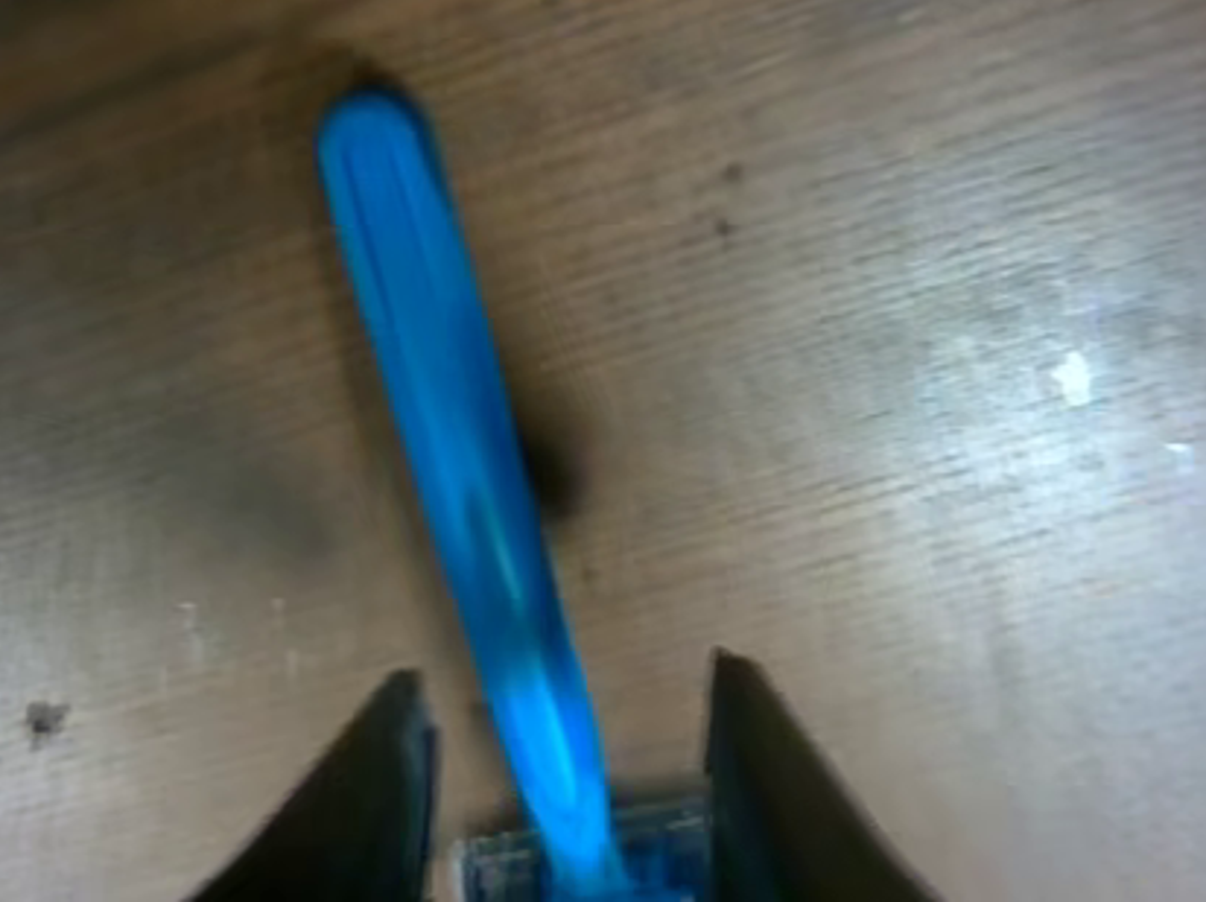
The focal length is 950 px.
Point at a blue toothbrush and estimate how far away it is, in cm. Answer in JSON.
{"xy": [381, 170], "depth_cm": 8.6}
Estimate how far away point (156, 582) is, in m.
0.115
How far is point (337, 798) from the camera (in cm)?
6.7
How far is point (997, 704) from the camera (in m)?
0.129
